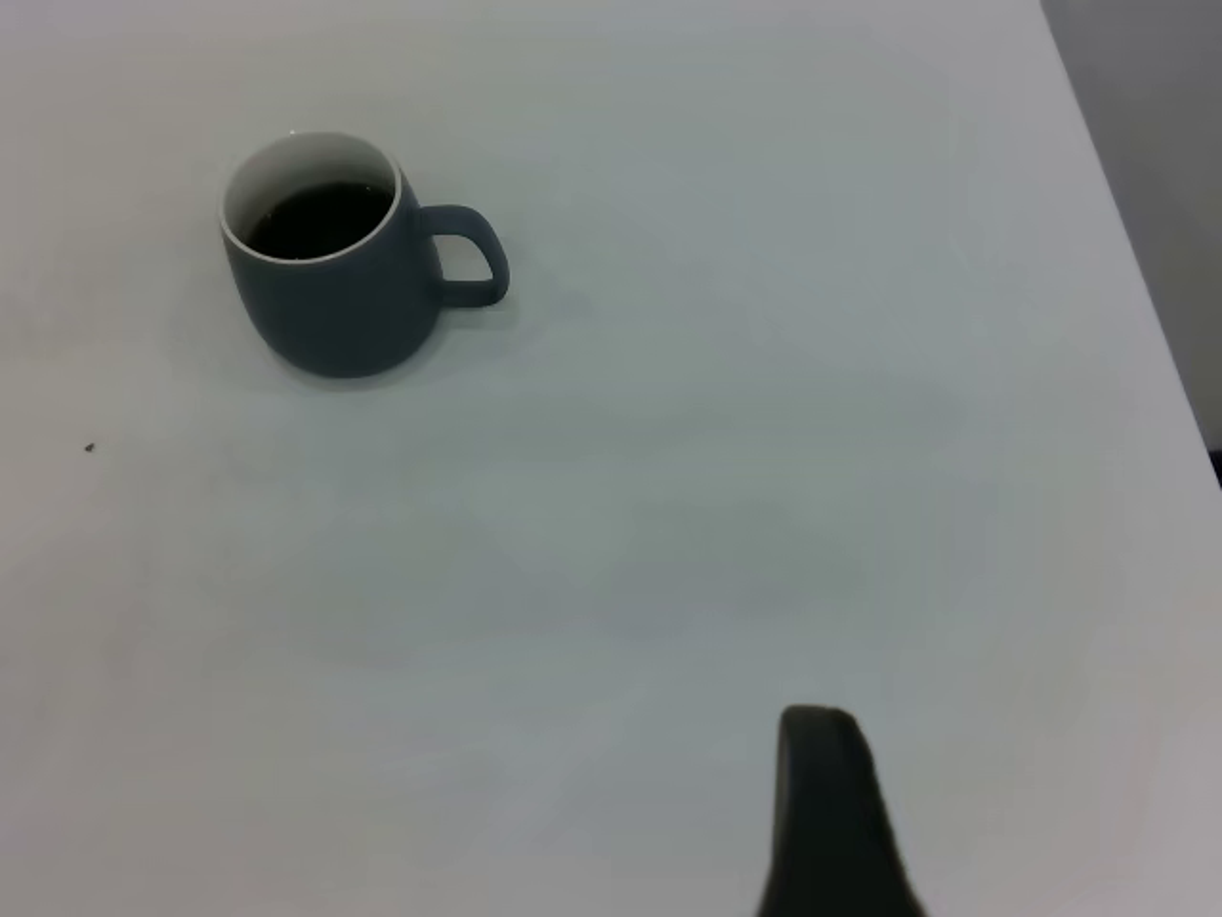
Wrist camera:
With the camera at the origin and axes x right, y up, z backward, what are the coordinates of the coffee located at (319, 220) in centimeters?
(-14.1, 12.4, -58.4)
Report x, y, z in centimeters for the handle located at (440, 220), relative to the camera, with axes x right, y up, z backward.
(-7.9, 12.1, -56.9)
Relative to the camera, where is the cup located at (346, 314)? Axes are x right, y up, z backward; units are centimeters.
(-11.9, 7.2, -54.4)
